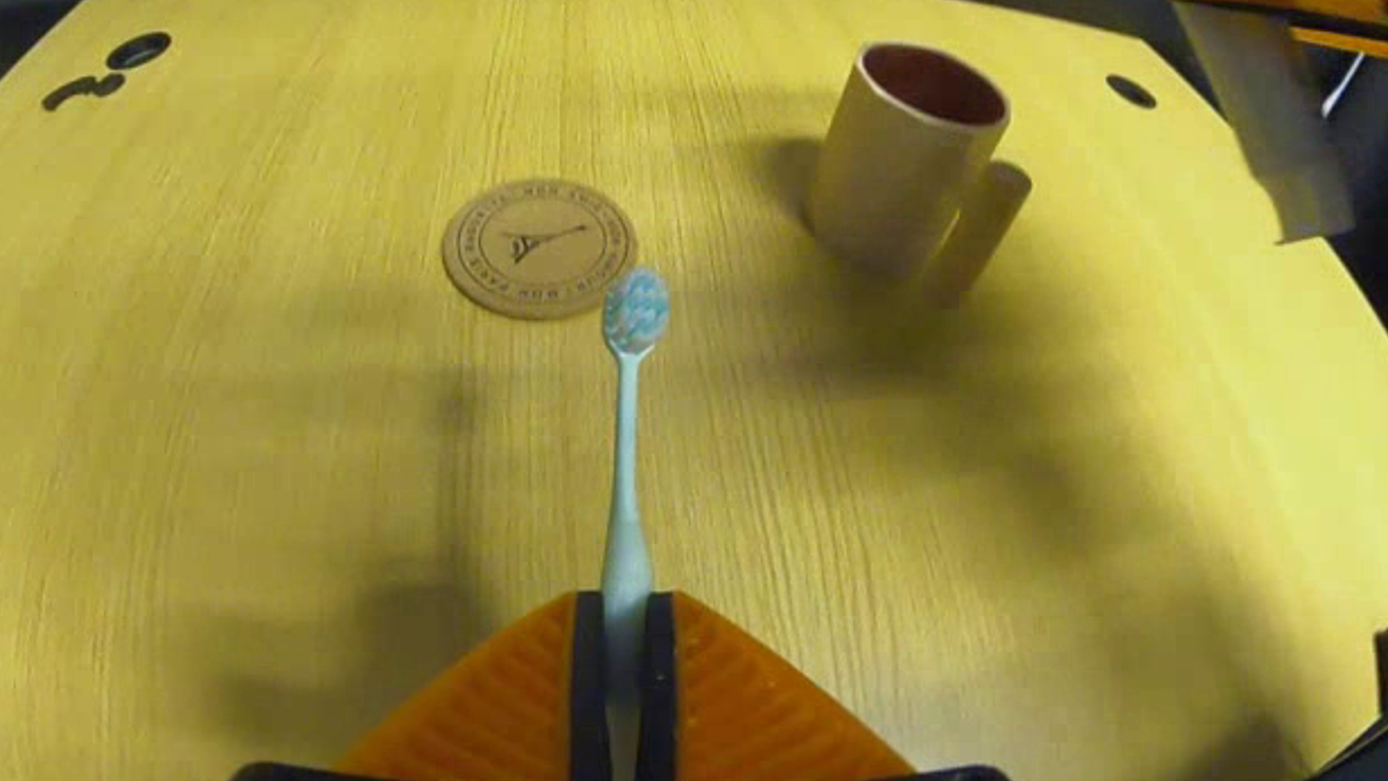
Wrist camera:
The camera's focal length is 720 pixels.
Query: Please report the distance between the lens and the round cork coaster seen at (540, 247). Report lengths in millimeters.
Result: 332 mm.
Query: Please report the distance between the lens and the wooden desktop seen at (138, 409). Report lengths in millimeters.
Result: 247 mm.
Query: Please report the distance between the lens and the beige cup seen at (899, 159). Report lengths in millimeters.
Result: 297 mm.
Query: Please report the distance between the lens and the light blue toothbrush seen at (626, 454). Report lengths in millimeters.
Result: 155 mm.
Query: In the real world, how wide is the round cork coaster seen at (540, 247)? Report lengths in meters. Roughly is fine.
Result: 0.09 m.
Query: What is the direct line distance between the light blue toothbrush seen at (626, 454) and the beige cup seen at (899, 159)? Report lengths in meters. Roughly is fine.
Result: 0.21 m.
